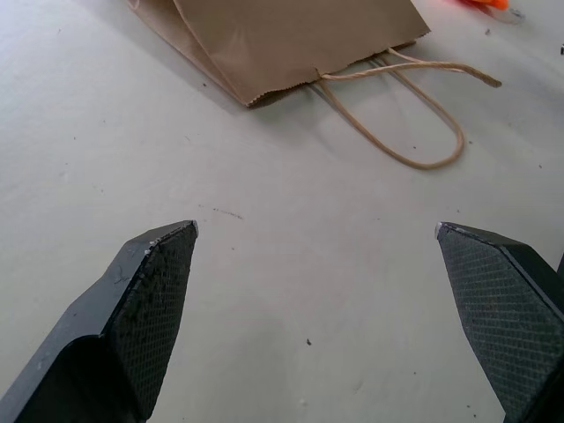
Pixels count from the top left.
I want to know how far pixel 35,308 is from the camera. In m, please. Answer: 0.117 meters
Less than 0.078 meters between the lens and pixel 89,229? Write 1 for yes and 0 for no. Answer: 0
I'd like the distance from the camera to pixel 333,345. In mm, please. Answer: 139 millimeters
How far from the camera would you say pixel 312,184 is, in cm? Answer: 18.0 centimeters
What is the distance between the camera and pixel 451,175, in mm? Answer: 218 millimeters
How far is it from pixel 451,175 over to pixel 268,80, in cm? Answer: 12.8 centimeters
